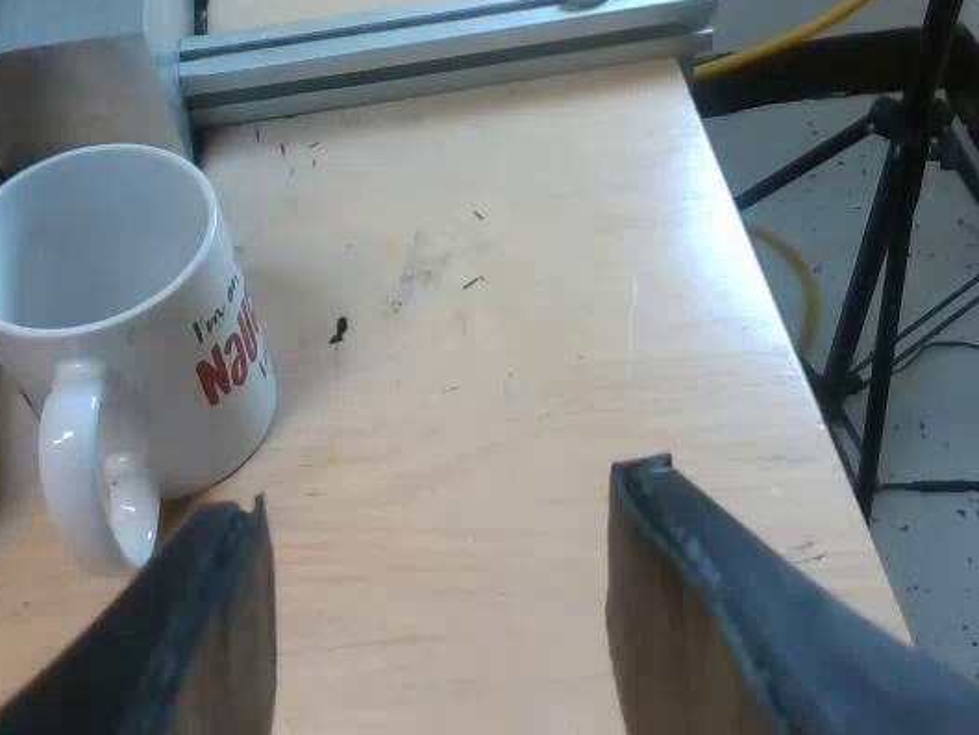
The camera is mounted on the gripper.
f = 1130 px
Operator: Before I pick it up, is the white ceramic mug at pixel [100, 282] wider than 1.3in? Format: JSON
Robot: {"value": true}
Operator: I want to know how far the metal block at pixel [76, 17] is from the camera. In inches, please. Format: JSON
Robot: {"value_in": 17.6}
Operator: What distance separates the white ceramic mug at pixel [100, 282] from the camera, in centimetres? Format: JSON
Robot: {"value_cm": 40.7}
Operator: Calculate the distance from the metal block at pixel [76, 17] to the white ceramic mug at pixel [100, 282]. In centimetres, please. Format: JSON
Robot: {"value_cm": 11.5}
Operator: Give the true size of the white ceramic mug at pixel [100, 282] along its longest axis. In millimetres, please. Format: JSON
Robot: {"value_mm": 121}
